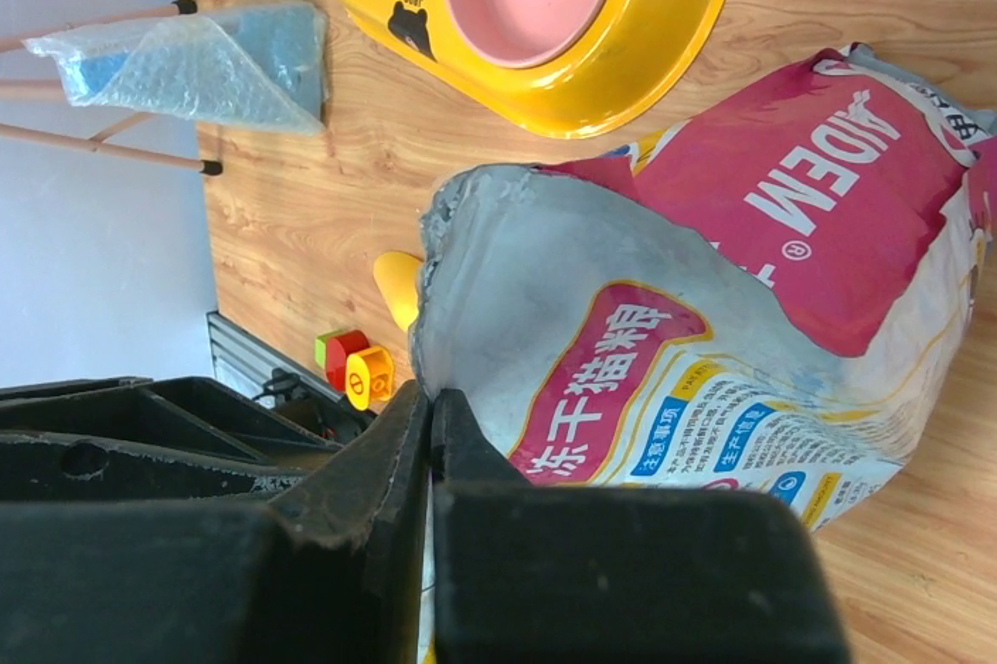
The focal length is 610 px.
The fingertips would draw level with the pink bowl at (x=519, y=20) after a forward move of 313 millimeters.
The pink bowl at (x=519, y=20) lies to the gripper's right.
